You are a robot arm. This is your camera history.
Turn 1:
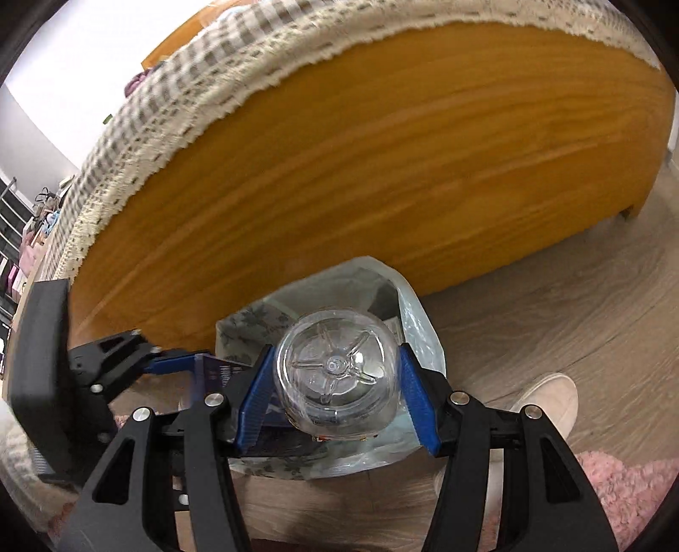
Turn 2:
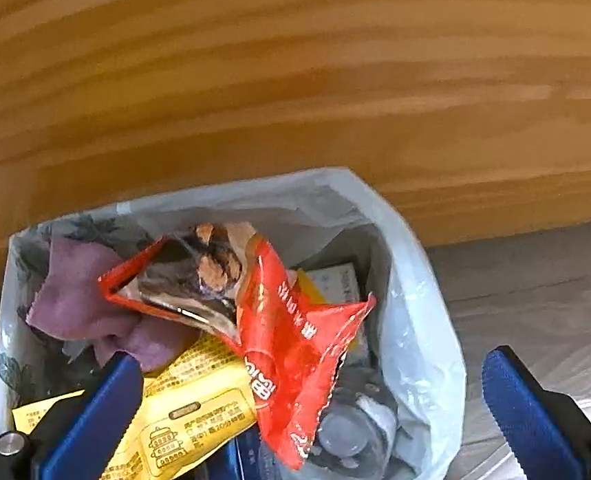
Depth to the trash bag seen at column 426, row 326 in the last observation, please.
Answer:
186 millimeters
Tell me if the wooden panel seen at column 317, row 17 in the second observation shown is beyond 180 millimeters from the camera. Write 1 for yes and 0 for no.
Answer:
0
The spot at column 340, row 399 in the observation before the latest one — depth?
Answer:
108 millimeters
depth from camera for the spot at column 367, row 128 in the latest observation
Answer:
194 millimeters
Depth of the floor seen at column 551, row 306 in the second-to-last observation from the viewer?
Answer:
329 millimeters
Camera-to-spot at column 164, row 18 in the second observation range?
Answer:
127 millimeters
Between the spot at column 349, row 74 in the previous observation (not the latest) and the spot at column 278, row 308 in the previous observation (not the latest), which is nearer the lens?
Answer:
the spot at column 349, row 74 in the previous observation (not the latest)
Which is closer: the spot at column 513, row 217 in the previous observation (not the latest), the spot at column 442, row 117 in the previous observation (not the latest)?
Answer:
the spot at column 442, row 117 in the previous observation (not the latest)
